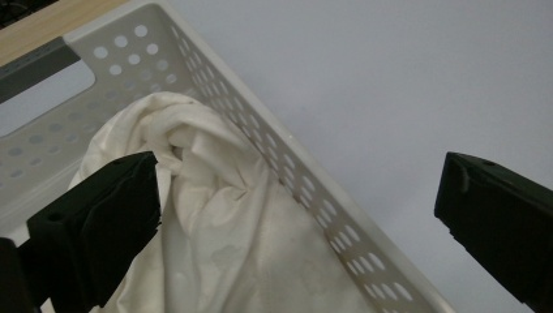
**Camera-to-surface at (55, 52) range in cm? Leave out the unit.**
17.1

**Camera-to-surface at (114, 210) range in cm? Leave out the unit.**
6.8

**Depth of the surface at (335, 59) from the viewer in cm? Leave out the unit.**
24.9

